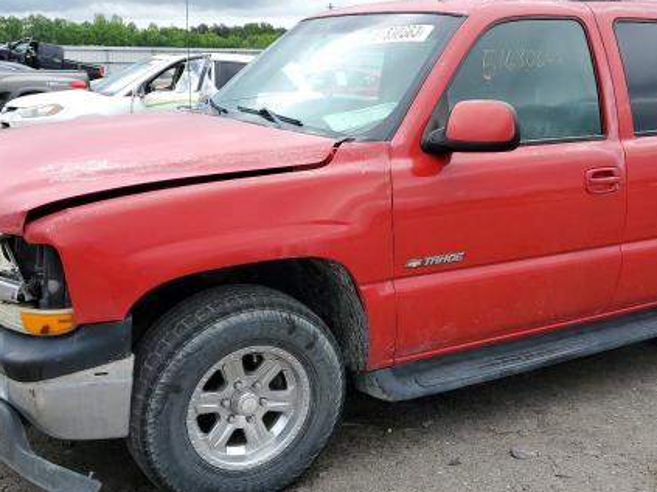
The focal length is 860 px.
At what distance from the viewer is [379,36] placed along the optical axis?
3920 millimetres

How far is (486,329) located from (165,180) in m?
1.59

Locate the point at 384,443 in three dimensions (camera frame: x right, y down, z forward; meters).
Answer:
(0.25, 0.88, 3.84)

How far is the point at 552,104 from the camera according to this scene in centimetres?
385

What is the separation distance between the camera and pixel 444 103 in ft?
11.5

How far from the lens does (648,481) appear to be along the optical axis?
347 centimetres

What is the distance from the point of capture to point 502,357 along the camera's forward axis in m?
3.84

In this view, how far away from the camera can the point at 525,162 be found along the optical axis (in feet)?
12.1

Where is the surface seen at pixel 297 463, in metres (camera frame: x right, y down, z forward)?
(-0.12, 0.85, 3.36)

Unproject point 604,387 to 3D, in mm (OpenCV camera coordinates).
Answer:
(1467, 750, 4493)

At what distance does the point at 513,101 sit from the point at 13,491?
259 cm

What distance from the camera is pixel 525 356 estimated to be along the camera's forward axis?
12.8 ft

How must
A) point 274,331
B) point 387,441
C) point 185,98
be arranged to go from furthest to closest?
point 185,98 > point 387,441 > point 274,331

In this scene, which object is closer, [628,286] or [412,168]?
[412,168]

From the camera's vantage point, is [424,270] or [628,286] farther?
[628,286]

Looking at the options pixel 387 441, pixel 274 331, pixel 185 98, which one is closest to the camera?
pixel 274 331

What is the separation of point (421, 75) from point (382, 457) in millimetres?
1627

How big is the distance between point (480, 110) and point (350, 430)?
63.7 inches

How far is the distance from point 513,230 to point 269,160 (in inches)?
45.1

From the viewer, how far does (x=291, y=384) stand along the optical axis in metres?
3.34

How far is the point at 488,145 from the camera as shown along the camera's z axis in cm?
326

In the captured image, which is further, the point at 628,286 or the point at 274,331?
the point at 628,286

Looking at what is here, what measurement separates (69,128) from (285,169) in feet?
3.90
